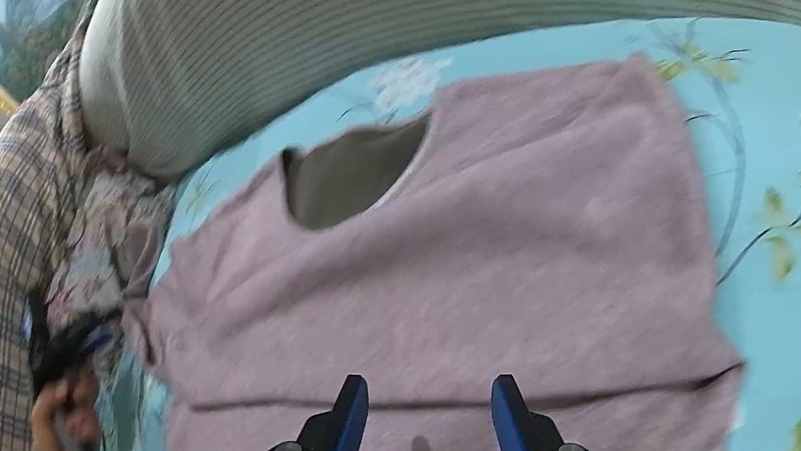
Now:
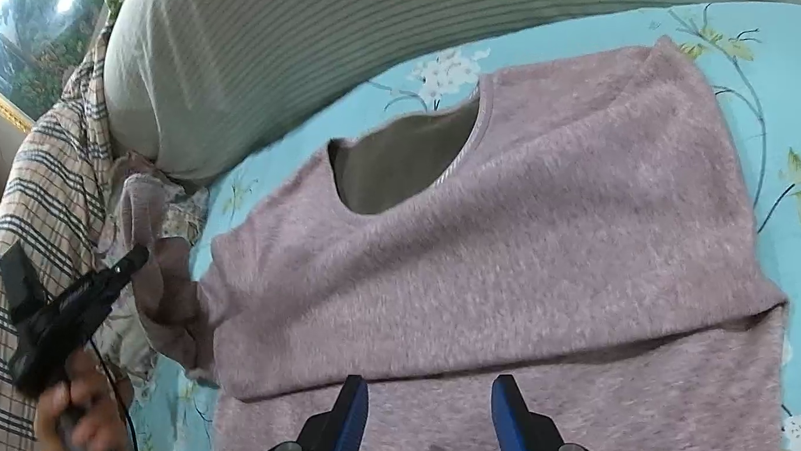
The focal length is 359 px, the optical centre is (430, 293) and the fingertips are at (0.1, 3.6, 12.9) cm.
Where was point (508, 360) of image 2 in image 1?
[431, 401]
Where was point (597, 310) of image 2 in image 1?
[527, 357]
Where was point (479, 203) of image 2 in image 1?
[415, 230]
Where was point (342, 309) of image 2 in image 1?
[281, 327]
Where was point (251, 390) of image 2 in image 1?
[201, 397]
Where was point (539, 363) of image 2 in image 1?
[462, 407]
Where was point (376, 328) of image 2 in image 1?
[310, 351]
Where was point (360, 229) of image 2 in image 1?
[301, 247]
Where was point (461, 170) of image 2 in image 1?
[403, 191]
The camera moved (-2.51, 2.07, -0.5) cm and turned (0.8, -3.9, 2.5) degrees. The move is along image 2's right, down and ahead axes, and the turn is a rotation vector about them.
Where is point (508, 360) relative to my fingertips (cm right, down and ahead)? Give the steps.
Same point in image 1: (431, 401)
Lens distortion: small
With the camera's turn undone = (431, 401) rotated by (-0.8, 3.9, -2.5) degrees = (460, 406)
Disparity in x = 460 - 508 = -48 px
Pixels from centre = 460 - 430 = 30 px
Depth = (focal length * move right - pixels from centre * move ahead) / disparity = (359 * (-2.51) - 30 * (-0.5)) / (-48) = (-901.09 - (-15)) / (-48) = -886.09 / (-48) = 18.5 cm
Right of the camera ≈ 4.2 cm
Down from the camera ≈ 3.6 cm
Offset = (right, down, depth) - fingertips = (4.2, 3.6, 18.5) - (0.1, 3.6, 12.9) = (4.1, 0.0, 5.6) cm
Would the fingertips close on that exact spot? no
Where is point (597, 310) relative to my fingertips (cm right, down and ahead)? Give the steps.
Same point in image 1: (527, 357)
Lens distortion: small
With the camera's turn undone = (527, 357) rotated by (-0.8, 3.9, -2.5) degrees = (557, 359)
Disparity in y = 359 - 310 = 49 px
Pixels from centre = 359 - 293 = 66 px
Depth = (focal length * move down - pixels from centre * move ahead) / disparity = (359 * 2.07 - 66 * (-0.5)) / 49 = (743.13 - (-33)) / 49 = 776.13 / 49 = 15.8 cm
Right of the camera ≈ 8.0 cm
Down from the camera ≈ 0.8 cm
Offset = (right, down, depth) - fingertips = (8.0, 0.8, 15.8) - (0.1, 3.6, 12.9) = (7.9, -2.8, 2.9) cm
Would the fingertips close on that exact spot? no
